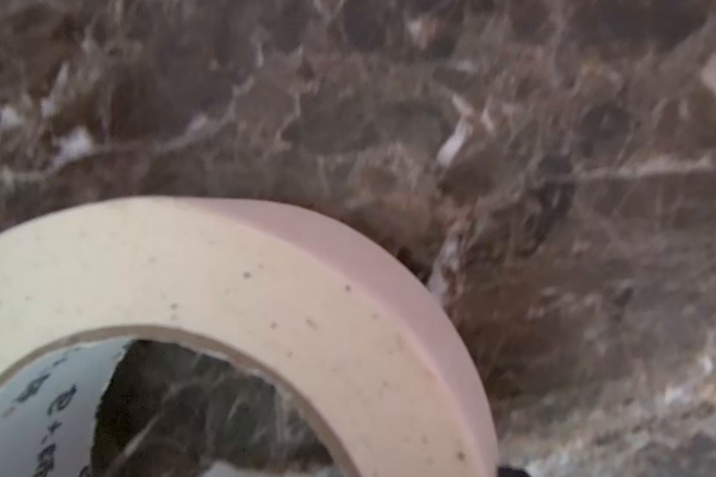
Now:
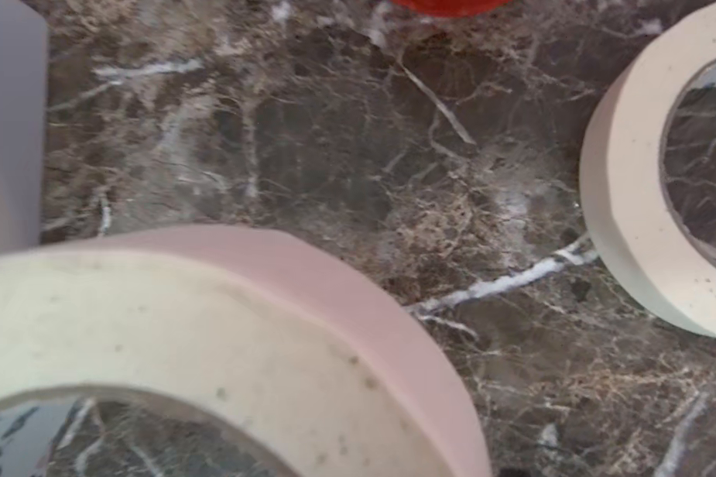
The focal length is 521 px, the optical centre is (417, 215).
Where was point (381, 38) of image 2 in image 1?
out of view
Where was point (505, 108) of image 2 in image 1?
out of view
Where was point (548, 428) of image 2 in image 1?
out of view
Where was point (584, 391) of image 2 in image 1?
out of view
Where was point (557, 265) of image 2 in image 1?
out of view
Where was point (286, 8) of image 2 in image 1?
out of view
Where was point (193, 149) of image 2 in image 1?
out of view
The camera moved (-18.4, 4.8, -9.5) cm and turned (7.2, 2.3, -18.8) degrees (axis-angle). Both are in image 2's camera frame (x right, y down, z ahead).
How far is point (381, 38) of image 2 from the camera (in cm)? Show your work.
Same point in image 1: out of view, so can't triangulate
Estimated depth ≈ 22.7 cm
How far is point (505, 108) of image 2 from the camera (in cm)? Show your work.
Same point in image 1: out of view, so can't triangulate
Estimated depth ≈ 22.3 cm
